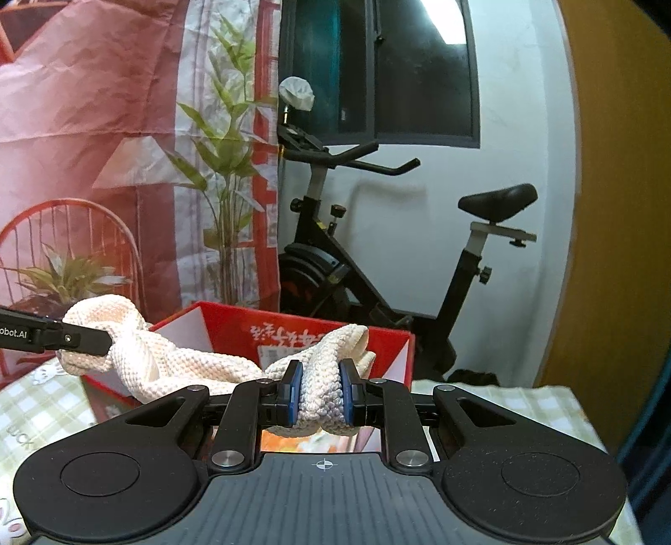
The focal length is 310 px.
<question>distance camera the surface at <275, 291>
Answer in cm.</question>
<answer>112.0 cm or so.</answer>
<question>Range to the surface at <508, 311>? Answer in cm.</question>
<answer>It's 106.1 cm away.</answer>
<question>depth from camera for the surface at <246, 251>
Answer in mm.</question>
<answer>Roughly 981 mm.</answer>
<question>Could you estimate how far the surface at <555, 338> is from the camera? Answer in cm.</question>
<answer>About 49.0 cm.</answer>
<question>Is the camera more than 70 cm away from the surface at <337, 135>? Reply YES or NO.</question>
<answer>YES</answer>
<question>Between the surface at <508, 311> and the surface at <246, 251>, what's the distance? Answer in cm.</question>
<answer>roughly 99.0 cm</answer>
